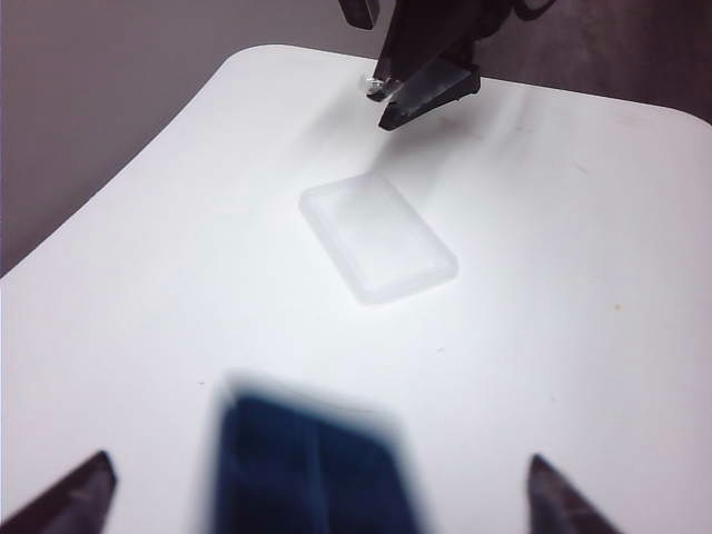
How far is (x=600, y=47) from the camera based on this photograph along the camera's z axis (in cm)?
220.9

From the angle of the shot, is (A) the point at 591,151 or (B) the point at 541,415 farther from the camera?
(A) the point at 591,151

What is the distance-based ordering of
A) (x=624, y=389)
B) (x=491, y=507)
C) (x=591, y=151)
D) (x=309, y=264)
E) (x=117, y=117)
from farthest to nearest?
(x=117, y=117) > (x=591, y=151) > (x=309, y=264) > (x=624, y=389) > (x=491, y=507)

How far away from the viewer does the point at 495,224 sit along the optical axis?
1.125ft

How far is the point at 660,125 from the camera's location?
1.420 ft

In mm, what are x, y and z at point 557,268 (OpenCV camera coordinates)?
(119, 0, 313)

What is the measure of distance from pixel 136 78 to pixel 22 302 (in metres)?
0.625

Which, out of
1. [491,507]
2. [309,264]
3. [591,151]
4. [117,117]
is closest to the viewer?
[491,507]

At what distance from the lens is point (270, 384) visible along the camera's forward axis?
25.4cm

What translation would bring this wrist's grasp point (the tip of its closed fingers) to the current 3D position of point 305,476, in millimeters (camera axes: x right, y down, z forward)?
(-17, 53, 127)

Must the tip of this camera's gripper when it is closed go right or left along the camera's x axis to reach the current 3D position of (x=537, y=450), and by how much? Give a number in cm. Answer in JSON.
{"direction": "right", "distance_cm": 8.8}

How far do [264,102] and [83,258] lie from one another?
0.721 feet

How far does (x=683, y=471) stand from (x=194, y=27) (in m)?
0.939

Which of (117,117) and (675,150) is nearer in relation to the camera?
(675,150)

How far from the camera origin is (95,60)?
726 millimetres

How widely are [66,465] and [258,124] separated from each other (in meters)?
0.300

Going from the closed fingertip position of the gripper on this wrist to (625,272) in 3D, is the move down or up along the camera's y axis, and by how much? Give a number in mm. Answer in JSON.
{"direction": "up", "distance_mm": 36}

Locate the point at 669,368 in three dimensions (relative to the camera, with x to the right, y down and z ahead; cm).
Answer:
(15.7, 5.2, 26.3)

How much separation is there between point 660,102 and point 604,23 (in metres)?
0.754

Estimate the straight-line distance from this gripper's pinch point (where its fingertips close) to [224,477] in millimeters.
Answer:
147

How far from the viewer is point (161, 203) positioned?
1.176 ft

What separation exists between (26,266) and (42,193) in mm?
472

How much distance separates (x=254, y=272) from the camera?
310 mm

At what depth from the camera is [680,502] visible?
0.706ft

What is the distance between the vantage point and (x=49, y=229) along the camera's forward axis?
2.406 ft

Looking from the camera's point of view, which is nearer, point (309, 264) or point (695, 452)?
point (695, 452)

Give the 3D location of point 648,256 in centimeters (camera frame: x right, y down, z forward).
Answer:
(17.9, -0.8, 32.1)
